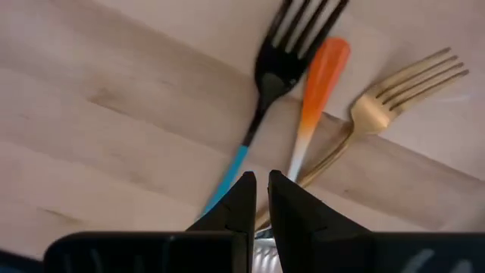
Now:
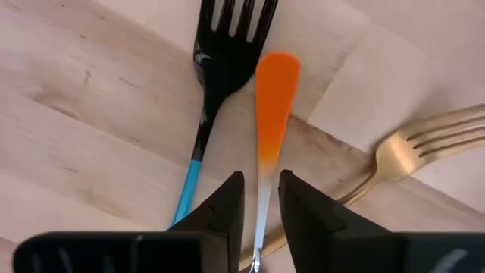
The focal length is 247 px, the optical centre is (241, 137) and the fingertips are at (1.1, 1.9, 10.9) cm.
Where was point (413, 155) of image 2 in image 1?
[384, 110]
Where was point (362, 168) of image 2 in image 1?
[342, 129]
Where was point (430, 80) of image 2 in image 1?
[389, 48]
